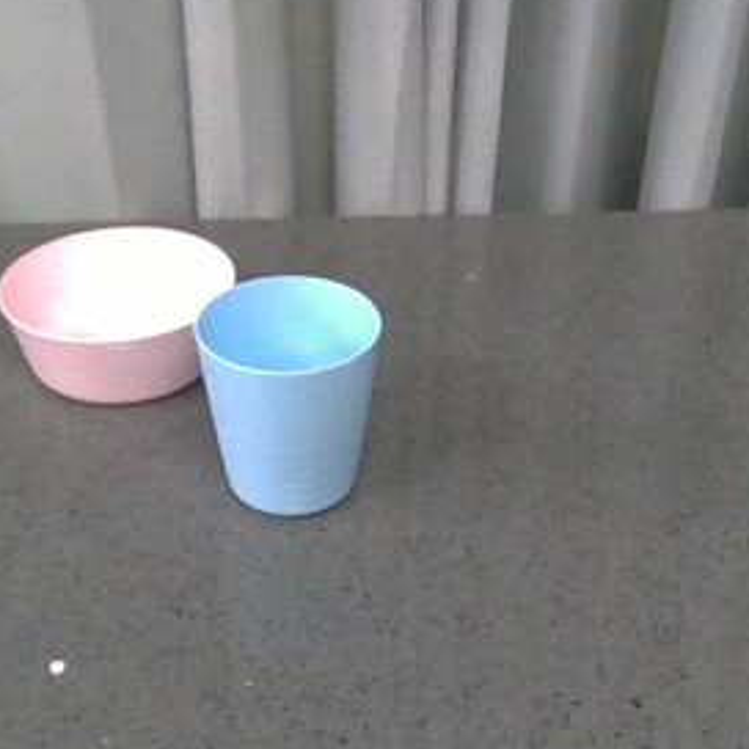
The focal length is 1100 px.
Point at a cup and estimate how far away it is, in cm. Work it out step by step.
Position in the image: (287, 342)
Opposite edges: (289, 276), (289, 513)
Size in the image = 513 − 276 = 237 px
Real size ≈ 10.3 cm
Distance = focal length × real size ÷ size in the image = 1100 × 10.3 ÷ 237 = 47.8 cm
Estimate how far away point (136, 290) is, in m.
0.609
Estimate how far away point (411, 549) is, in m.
0.454
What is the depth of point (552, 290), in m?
0.645
